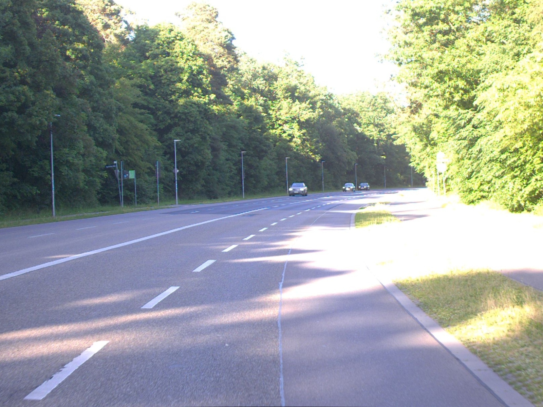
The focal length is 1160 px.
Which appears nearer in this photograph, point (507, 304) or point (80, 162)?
point (507, 304)

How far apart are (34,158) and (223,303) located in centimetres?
4920

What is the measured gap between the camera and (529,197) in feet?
156

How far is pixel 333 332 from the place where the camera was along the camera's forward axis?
12045 mm

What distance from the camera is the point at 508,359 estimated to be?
10.2 metres

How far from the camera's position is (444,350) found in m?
10.9

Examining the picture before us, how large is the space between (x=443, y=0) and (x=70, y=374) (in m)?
48.0

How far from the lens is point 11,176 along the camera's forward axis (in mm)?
58293

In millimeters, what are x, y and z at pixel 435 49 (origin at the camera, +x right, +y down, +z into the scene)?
(7978, -7469, 56591)

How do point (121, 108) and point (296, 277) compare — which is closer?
point (296, 277)

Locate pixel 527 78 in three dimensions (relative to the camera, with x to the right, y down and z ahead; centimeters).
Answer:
(899, -435, 4089)

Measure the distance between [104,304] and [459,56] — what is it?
4276cm

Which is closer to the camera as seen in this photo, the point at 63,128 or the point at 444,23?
the point at 444,23

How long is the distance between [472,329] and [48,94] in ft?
146

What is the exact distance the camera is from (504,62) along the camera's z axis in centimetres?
4985

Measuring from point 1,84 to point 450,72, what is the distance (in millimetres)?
24597

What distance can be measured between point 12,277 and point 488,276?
747 cm

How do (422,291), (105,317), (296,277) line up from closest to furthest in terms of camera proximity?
(105,317) → (422,291) → (296,277)

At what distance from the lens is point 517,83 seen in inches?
1598

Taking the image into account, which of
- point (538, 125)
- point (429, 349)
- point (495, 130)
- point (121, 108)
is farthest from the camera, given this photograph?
point (121, 108)

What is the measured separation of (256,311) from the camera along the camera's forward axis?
13828mm

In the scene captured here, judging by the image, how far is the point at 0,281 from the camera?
58.8 feet

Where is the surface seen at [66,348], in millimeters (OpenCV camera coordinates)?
(-1854, 1307, 10505)
